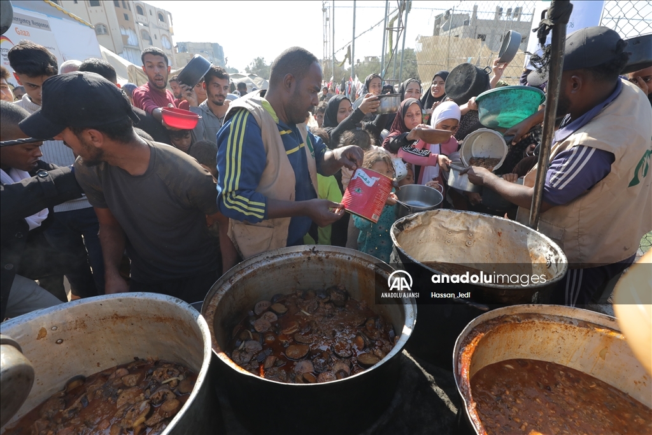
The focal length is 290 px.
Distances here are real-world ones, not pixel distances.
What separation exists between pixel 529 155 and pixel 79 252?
16.1 feet

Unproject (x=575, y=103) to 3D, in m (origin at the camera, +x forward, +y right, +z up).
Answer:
(1.90, 1.64, 0.75)

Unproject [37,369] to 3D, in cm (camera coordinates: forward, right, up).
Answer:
(135, -135, -71)

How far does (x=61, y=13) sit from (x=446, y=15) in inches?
572

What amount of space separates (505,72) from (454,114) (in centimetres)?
1257

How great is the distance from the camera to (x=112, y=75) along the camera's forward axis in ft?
12.4

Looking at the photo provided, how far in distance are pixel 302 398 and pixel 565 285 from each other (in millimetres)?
2066

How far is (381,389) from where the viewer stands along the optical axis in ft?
4.37

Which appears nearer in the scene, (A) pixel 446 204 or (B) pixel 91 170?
(B) pixel 91 170

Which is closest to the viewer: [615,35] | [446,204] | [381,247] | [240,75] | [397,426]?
[397,426]

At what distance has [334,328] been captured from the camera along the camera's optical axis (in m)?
1.83

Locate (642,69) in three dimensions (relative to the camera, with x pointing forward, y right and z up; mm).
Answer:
(3039, 3319, 1554)

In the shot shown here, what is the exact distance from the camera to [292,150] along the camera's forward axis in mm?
2021

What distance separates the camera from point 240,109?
1.79m

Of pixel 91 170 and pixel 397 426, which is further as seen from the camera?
pixel 91 170

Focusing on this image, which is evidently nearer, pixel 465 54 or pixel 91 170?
pixel 91 170

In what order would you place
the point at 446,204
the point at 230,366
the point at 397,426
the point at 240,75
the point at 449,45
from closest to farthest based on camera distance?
1. the point at 230,366
2. the point at 397,426
3. the point at 446,204
4. the point at 449,45
5. the point at 240,75

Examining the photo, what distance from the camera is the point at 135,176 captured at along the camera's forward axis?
6.12 ft

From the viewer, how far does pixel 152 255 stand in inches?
83.3

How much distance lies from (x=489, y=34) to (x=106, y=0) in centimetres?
4032

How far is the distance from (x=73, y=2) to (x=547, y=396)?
46693 mm

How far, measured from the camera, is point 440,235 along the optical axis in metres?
2.48

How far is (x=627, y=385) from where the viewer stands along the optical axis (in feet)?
4.51
